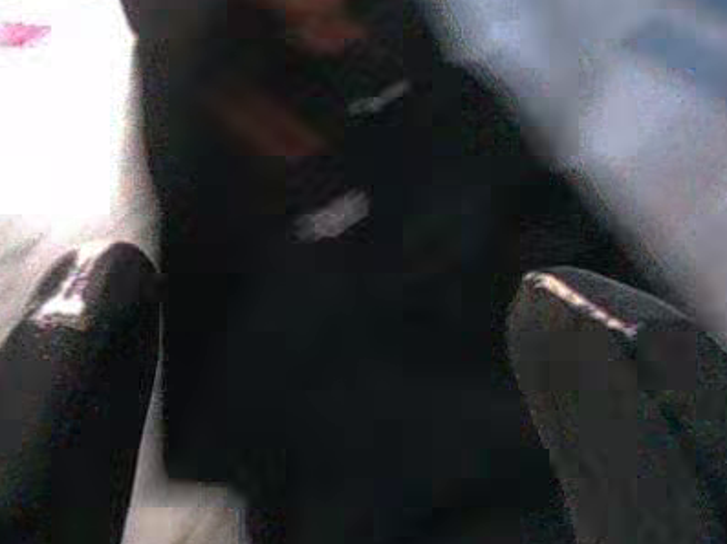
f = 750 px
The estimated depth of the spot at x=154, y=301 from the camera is 9 cm.
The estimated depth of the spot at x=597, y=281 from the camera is 9 cm.
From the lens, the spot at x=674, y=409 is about 7 cm away.
